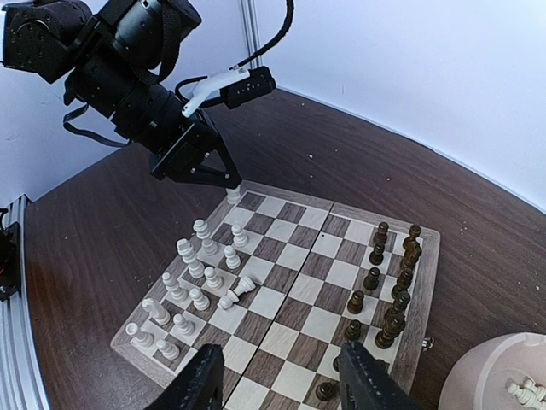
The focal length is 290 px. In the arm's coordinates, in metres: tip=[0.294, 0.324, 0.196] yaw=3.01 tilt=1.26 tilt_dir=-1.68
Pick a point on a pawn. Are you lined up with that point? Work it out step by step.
Pawn: at (169, 350)
Spot straight below the gripper: below the picture
Offset right in the picture ≈ -0.123 m
Offset up in the picture ≈ 0.053 m
Picture right, in the arm's axes = (cos(yaw), sin(yaw)) = (cos(3.01), sin(3.01)) = (-0.991, 0.131)
Picture up, in the arm's axes = (-sin(yaw), cos(yaw)) = (-0.131, -0.991)
Move = offset right * picture right + offset up * picture up = -0.123 * (-0.991, 0.131) + 0.053 * (-0.131, -0.991) = (0.115, -0.069) m
Target = tip + move = (0.294, 0.324) + (0.115, -0.069) = (0.409, 0.255) m
Length of the move = sqrt(0.115^2 + (-0.069)^2) = 0.134 m
Lined up (within 0.02 m)? 0.134 >= 0.02, so no
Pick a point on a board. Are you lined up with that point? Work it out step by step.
Board: at (305, 252)
Spot straight below the gripper: below the picture
Offset right in the picture ≈ 0.014 m
Offset up in the picture ≈ 0.168 m
Picture right, in the arm's axes = (cos(yaw), sin(yaw)) = (cos(3.01), sin(3.01)) = (-0.991, 0.131)
Picture up, in the arm's axes = (-sin(yaw), cos(yaw)) = (-0.131, -0.991)
Move = offset right * picture right + offset up * picture up = 0.014 * (-0.991, 0.131) + 0.168 * (-0.131, -0.991) = (-0.036, -0.165) m
Target = tip + move = (0.294, 0.324) + (-0.036, -0.165) = (0.258, 0.159) m
Length of the move = sqrt((-0.036)^2 + (-0.165)^2) = 0.169 m
Lined up (within 0.02 m)? 0.169 >= 0.02, so no
